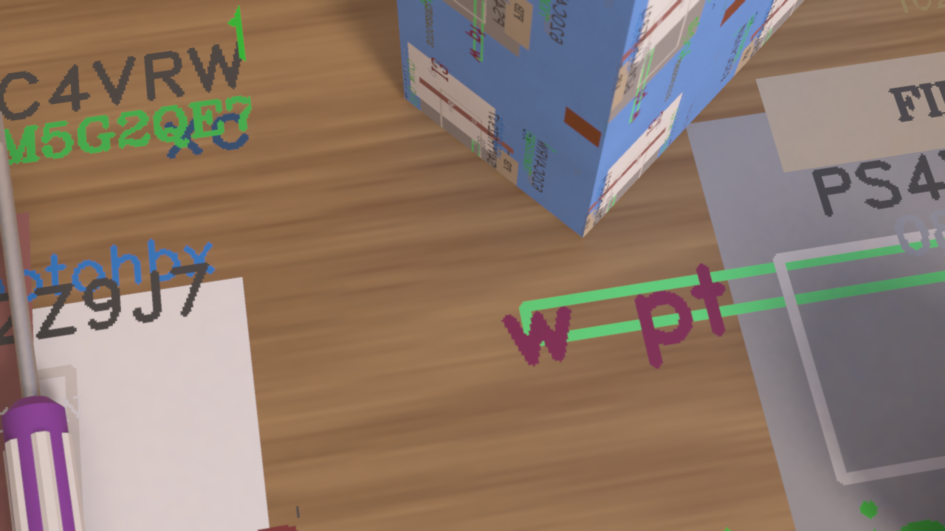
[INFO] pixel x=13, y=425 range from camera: 274 millimetres.
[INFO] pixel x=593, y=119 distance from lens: 258 millimetres.
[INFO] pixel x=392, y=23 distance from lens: 333 millimetres.
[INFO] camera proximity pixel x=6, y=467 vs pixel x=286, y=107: Pixel x=6, y=467.
